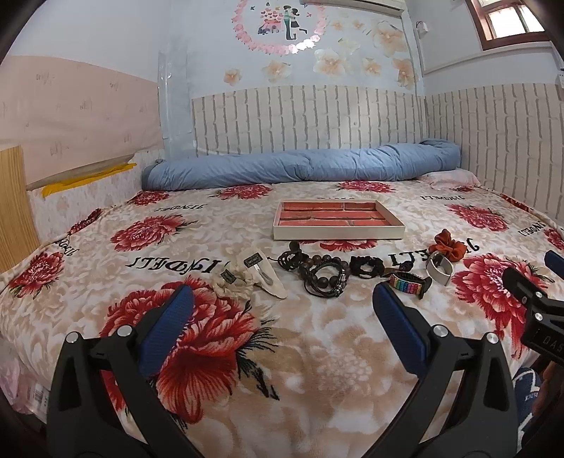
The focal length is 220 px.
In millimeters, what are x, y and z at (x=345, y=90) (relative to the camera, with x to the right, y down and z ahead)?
(461, -972, 1313)

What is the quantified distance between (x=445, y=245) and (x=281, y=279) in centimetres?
35.6

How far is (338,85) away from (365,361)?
1.63m

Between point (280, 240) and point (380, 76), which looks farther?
point (380, 76)

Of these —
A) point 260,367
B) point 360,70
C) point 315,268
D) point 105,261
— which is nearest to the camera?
point 260,367

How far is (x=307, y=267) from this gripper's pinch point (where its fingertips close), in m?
0.26

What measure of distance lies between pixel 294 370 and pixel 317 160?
1.08m

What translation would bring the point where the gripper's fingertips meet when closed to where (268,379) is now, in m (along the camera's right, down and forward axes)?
(-0.014, 0.128, 0.056)

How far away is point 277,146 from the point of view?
1.48 metres

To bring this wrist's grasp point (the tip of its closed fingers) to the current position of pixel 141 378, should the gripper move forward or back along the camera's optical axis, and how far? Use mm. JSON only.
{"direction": "back", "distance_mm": 88}

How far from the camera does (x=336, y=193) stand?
0.88 metres

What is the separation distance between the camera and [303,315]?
0.28 metres

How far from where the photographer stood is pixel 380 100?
1325 mm

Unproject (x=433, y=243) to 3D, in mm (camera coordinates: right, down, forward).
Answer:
(370, 46, 437)

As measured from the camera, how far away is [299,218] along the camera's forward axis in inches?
25.19

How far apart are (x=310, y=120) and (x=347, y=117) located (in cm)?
27.3

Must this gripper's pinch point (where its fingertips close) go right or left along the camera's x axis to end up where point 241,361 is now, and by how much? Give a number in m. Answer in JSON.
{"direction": "left", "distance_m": 0.045}

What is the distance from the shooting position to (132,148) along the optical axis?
1.02 m

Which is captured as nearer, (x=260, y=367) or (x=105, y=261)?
(x=260, y=367)

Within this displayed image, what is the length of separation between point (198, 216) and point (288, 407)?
0.66m

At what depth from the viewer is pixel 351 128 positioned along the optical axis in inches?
55.93

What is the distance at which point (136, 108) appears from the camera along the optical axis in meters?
1.00

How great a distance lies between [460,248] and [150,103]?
1.77 m

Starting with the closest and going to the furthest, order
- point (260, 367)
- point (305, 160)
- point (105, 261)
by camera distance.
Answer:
point (260, 367) → point (105, 261) → point (305, 160)

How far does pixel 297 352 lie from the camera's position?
219 mm

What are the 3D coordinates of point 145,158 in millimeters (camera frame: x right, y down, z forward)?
(-883, -428, 1168)
